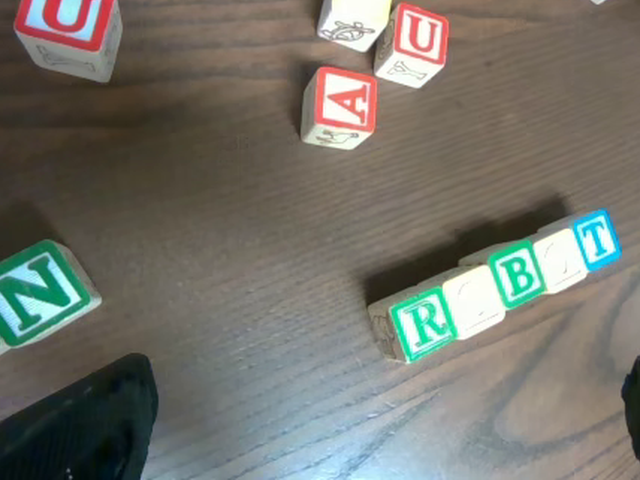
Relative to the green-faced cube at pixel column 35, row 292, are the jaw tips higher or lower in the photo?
In the photo, the jaw tips appear lower than the green-faced cube at pixel column 35, row 292.
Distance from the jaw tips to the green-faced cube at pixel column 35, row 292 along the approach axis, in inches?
Around 2.8 inches forward.
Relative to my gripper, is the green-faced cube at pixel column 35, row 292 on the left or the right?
The green-faced cube at pixel column 35, row 292? left.
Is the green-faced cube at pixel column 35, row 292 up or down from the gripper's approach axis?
Move down.
